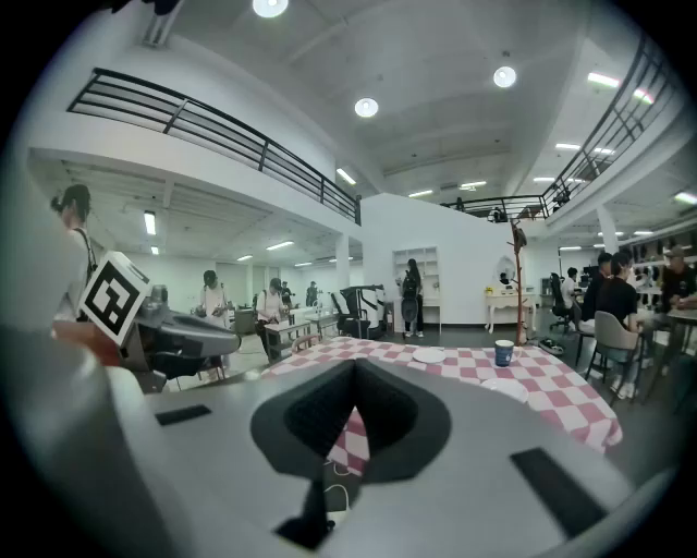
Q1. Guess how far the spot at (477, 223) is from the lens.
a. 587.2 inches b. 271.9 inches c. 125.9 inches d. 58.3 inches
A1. c

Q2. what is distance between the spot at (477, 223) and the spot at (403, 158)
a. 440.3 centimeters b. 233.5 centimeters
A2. a

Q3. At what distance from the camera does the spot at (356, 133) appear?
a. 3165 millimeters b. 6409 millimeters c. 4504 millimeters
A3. c

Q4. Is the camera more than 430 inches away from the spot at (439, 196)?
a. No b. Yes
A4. a

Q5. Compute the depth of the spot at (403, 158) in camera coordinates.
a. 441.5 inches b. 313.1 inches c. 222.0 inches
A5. c

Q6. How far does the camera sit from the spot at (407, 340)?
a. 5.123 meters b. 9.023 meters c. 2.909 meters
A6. c

